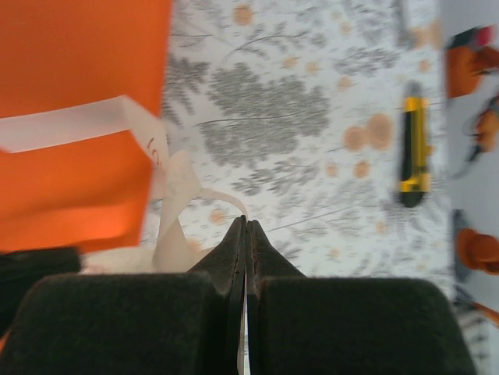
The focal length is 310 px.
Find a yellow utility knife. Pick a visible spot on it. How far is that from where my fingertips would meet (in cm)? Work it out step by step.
Where the fingertips would meet: at (247, 225), depth ~ 14.9 cm
Yellow utility knife: at (413, 144), depth ~ 39.0 cm
Ahead = object depth - fingertip depth = 39.0 - 14.9 = 24.1 cm
Right of the fingertips ~ 21.0 cm
Down from the fingertips ~ -7.2 cm
Total distance = sqrt(ahead**2 + right**2 + down**2) = sqrt(24.1**2 + 21.0**2 + (-7.2)**2) = 32.8 cm
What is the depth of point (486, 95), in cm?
44.2
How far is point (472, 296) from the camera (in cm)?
49.6
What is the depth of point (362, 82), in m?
0.372
